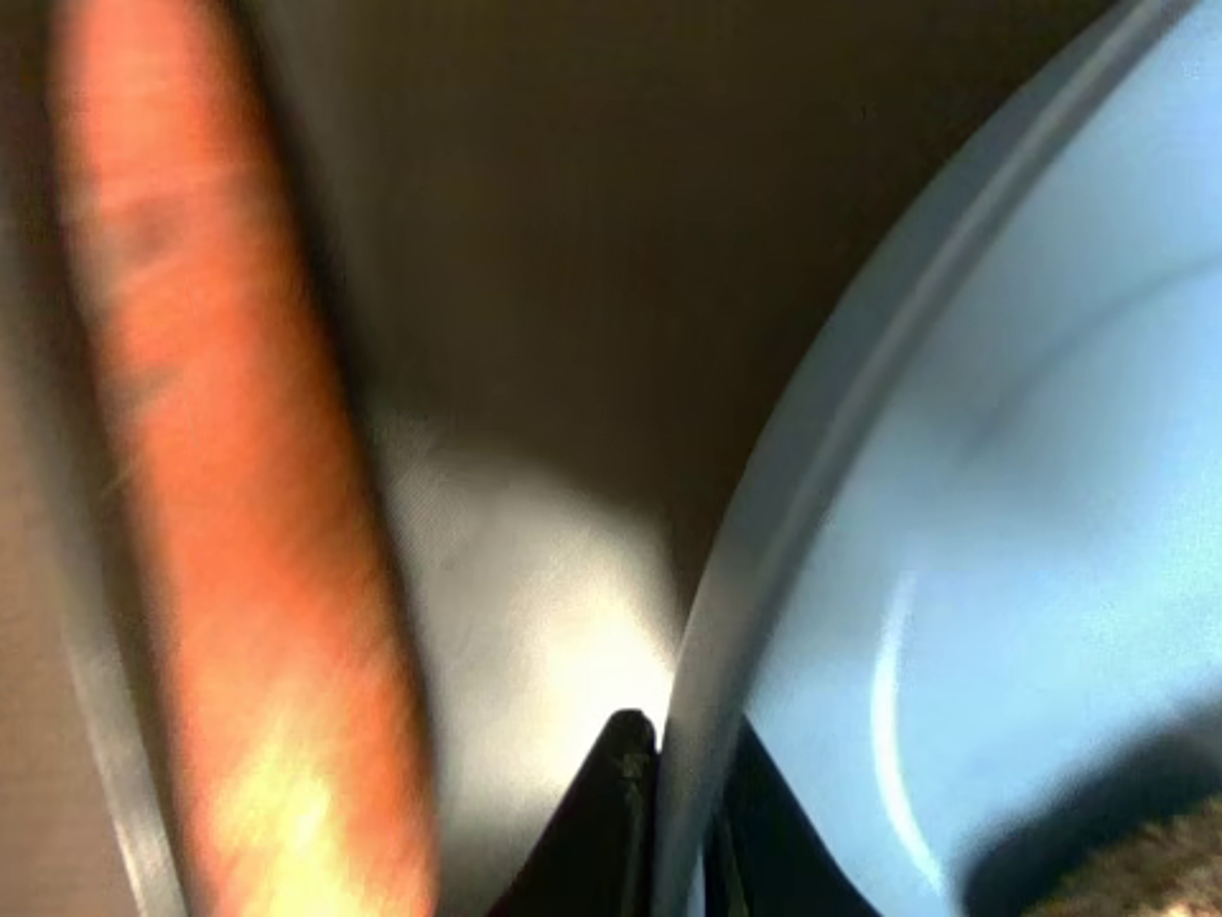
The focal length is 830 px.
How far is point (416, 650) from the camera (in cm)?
12.7
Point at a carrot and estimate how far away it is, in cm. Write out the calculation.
Pixel: (296, 742)
Edges: (126, 480), (354, 437)
Apparent span = √((354 - 126)² + (480 - 437)²) = 232 px
True span ≈ 2.8 cm
Depth = focal length × true span / apparent span = 830 × 2.8 / 232 = 10.0 cm
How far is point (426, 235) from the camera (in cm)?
11.0
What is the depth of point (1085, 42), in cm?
10.4
